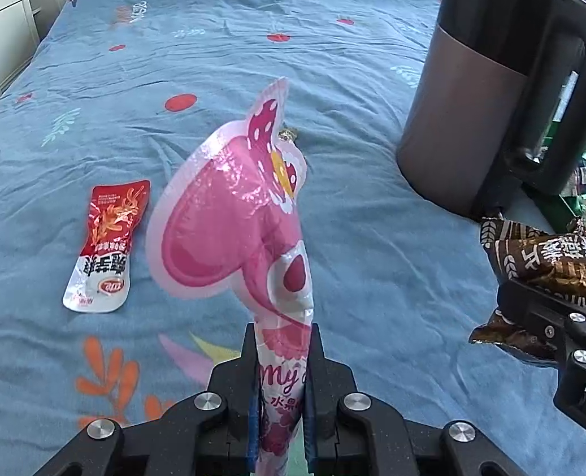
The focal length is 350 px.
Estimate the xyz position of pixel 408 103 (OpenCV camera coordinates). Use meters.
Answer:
(0.157, -0.182, 0.427)

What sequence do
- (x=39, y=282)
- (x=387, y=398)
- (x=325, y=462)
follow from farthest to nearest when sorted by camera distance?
1. (x=39, y=282)
2. (x=387, y=398)
3. (x=325, y=462)

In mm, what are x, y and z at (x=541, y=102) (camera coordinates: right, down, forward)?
(191, -104, 200)

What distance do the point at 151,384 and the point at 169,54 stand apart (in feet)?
1.882

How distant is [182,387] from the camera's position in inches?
8.03

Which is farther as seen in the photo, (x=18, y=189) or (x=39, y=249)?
(x=18, y=189)

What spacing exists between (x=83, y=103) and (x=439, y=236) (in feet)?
1.764

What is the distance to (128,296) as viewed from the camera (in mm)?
242

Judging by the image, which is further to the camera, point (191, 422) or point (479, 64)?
point (479, 64)

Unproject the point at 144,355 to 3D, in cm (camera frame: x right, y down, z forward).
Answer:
(-10.2, 8.1, 21.5)

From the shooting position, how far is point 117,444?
0.056m

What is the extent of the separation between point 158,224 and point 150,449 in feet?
0.161

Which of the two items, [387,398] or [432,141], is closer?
[387,398]

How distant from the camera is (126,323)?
228 millimetres

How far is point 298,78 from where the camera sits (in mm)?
455

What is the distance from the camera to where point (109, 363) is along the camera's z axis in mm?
209

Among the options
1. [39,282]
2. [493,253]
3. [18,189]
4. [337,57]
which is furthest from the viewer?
[337,57]

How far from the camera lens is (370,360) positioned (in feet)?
0.713

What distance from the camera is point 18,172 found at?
0.348m

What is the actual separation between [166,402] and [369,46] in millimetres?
636

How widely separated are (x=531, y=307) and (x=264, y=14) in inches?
33.45

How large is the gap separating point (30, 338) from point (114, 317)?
8.5 centimetres

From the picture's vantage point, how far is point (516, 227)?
14.4 cm
